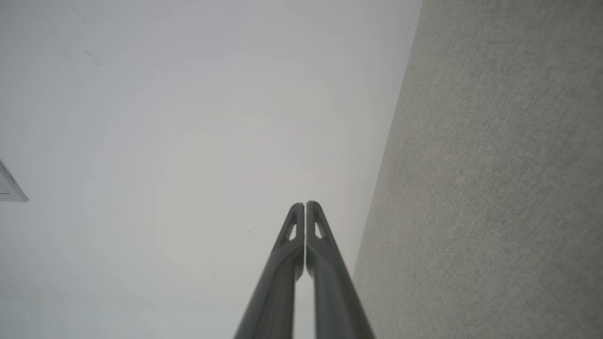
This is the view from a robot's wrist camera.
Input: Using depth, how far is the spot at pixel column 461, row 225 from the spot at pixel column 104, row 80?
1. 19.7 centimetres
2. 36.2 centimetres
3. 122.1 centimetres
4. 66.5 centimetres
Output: 4
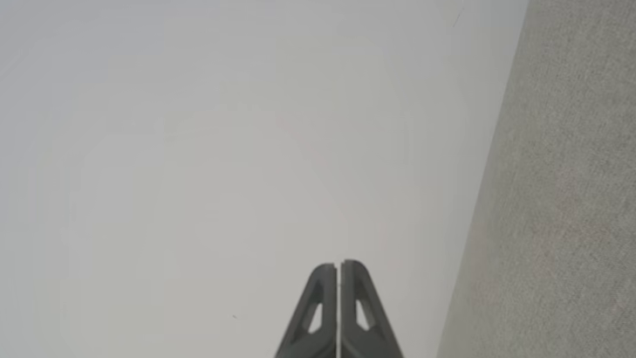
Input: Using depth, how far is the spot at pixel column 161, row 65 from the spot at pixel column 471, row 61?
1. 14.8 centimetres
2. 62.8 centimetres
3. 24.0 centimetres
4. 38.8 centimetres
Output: 4
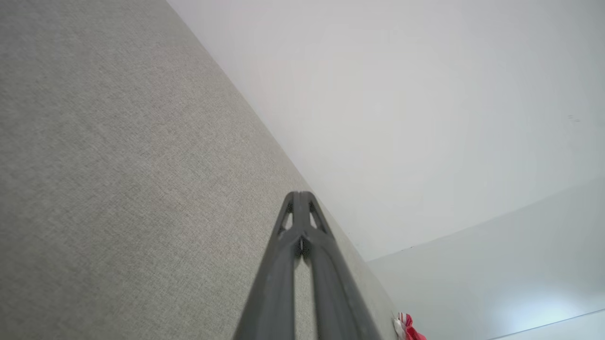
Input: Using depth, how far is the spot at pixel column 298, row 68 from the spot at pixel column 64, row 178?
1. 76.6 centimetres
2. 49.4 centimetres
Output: 2
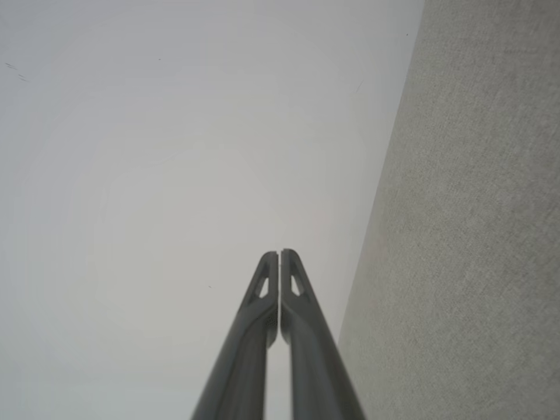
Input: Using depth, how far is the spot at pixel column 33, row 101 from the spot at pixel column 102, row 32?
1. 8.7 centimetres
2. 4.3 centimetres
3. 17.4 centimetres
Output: 3
